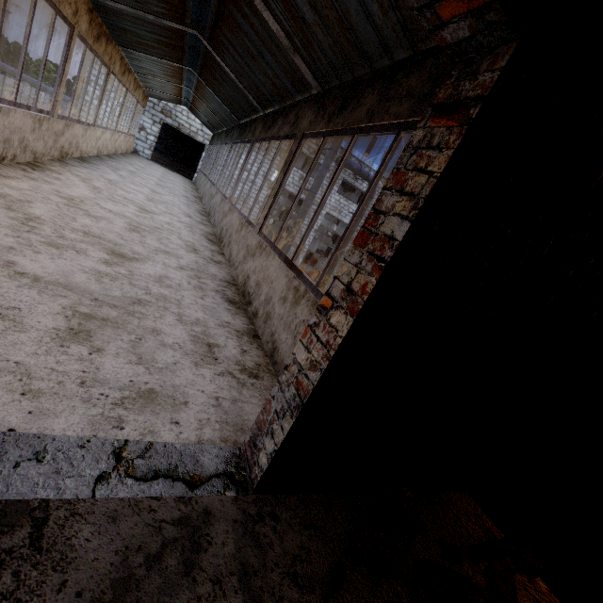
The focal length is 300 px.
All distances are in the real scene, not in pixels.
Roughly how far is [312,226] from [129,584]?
2849 mm

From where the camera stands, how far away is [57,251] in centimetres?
290

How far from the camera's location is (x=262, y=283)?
3.75m

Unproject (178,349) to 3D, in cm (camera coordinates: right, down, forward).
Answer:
(-99, 38, 242)

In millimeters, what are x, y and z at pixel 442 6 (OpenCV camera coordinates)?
(487, -1021, 1042)

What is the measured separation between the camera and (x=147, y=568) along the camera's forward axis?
1.11m

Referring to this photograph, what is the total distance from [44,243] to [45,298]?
3.57ft

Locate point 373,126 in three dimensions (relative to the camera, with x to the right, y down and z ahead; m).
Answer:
(0.64, -1.55, 2.68)

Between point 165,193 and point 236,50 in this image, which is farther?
point 165,193

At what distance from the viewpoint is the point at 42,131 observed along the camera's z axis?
211 inches

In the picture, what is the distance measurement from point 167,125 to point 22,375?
37274 millimetres

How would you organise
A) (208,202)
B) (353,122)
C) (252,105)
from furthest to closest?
1. (208,202)
2. (252,105)
3. (353,122)

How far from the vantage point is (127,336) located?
7.39 feet

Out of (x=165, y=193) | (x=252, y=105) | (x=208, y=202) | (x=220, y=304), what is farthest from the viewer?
(x=208, y=202)

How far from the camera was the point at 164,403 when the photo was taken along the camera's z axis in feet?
6.07

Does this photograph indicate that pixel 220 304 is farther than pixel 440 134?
Yes

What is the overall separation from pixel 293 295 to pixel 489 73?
2.16m

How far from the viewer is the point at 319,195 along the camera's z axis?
21.2m

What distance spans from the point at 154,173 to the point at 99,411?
527 inches

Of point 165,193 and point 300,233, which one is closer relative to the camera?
point 165,193

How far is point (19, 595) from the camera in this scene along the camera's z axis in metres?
0.91

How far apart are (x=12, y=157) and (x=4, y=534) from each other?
19.3 ft

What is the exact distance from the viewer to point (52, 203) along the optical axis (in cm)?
398
